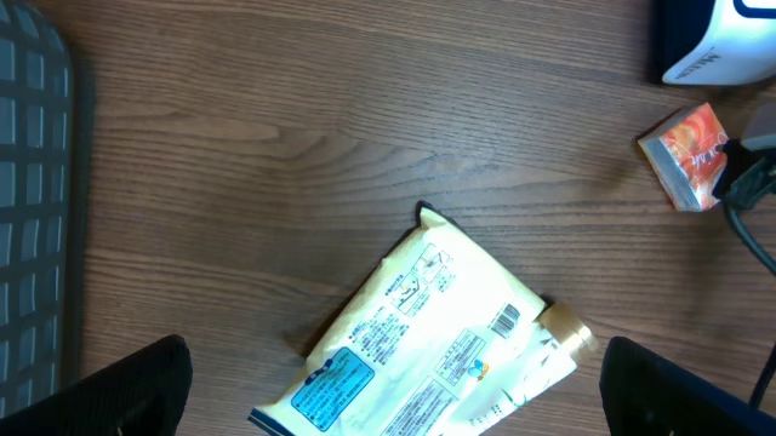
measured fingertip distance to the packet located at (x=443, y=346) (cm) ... 23
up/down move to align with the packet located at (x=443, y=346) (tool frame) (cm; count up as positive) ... -15
